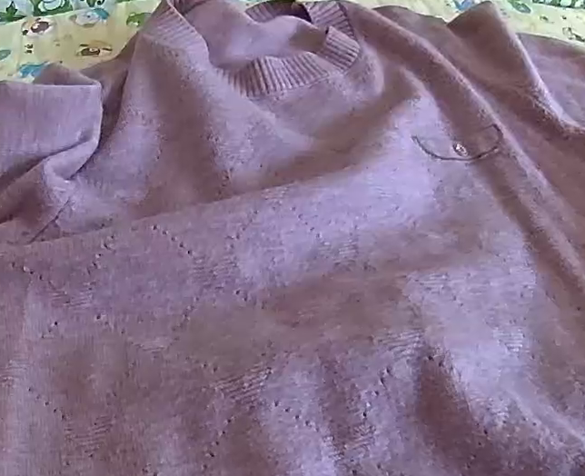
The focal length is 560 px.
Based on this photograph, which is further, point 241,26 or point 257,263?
point 241,26

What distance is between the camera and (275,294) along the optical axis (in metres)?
0.277

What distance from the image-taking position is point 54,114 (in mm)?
312

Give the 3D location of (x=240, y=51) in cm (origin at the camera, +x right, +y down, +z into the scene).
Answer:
(-3.2, -14.2, 40.7)

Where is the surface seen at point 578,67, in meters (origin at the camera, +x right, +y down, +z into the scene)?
(0.267, -0.172, 0.457)

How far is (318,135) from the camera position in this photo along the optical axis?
375 mm

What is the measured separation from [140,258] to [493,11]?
392 mm

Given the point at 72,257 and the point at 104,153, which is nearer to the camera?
the point at 72,257

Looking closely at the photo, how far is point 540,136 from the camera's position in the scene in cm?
40.3

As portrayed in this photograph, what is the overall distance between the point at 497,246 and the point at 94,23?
380mm

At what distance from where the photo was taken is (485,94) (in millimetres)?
425

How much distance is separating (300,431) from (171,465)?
5.4cm

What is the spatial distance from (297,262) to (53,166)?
5.82 inches

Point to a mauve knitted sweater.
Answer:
[311, 361]

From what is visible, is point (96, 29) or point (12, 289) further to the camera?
point (96, 29)

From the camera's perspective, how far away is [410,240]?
1.046 ft

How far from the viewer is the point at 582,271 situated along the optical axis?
0.311m

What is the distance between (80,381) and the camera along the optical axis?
22.8 cm
